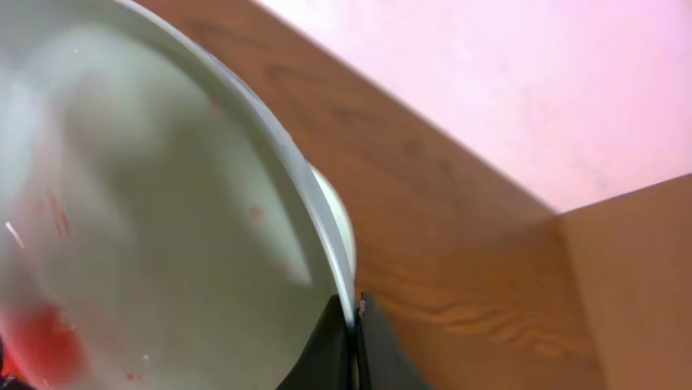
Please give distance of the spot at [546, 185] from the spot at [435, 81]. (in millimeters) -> 413 mm
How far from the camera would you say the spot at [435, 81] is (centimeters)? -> 53.8 cm
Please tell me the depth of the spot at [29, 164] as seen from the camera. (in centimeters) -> 14.5 cm
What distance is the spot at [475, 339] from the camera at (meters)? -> 0.505 m
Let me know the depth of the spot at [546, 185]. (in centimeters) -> 76.8 cm
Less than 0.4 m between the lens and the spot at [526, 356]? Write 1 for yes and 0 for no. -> 0
